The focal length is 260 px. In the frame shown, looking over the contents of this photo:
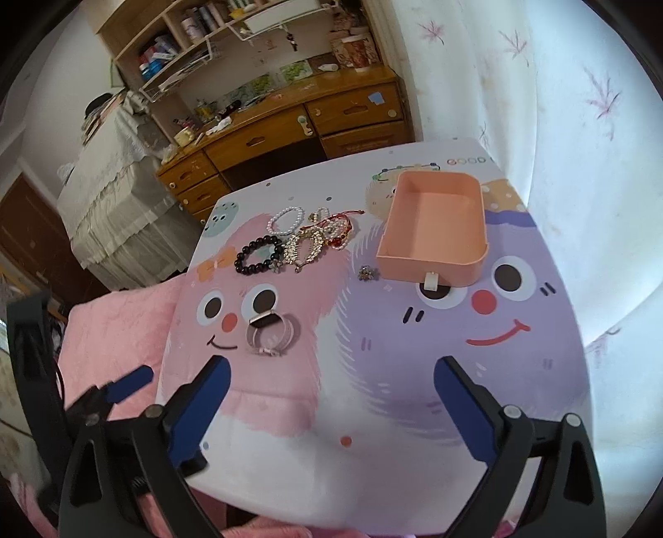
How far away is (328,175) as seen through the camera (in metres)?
0.499

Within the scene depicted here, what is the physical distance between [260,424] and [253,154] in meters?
1.010

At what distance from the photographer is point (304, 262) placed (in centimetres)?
38.8

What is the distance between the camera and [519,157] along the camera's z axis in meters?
0.294

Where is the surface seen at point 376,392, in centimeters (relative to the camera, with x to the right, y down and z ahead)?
(4.8, 12.0, 26.1)

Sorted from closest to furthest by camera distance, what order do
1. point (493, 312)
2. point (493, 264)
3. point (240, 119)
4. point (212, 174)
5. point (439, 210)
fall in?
point (493, 312), point (493, 264), point (439, 210), point (240, 119), point (212, 174)

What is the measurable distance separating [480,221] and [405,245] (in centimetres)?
11.3

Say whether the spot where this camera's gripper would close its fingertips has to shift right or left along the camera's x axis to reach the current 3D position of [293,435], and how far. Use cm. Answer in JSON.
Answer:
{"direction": "left", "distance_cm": 4.9}

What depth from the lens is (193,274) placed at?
486mm

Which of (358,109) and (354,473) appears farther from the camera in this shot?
(358,109)

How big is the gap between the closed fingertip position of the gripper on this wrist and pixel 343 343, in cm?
17.9

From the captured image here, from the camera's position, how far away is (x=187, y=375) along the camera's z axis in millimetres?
357

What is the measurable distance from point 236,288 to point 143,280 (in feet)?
5.552

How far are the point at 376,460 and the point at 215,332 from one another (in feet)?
1.014

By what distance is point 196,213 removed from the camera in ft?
4.018

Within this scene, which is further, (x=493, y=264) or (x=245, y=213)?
(x=245, y=213)

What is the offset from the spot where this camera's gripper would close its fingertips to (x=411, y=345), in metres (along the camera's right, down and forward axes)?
(0.088, 0.033, 0.146)

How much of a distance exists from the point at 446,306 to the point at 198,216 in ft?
4.509

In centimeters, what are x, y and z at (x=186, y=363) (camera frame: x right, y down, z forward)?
(-25.2, 13.6, 37.0)

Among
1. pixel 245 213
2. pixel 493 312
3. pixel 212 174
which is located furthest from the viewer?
pixel 212 174

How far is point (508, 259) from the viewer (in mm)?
282

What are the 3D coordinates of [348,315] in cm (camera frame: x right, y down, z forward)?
(1.9, 3.9, 32.1)

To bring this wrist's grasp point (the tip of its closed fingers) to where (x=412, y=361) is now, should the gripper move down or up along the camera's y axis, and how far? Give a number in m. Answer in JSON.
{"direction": "down", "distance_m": 0.049}

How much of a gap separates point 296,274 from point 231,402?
21.4cm

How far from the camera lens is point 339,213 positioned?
1.358 feet

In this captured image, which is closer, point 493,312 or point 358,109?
point 493,312

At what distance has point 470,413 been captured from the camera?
76 mm
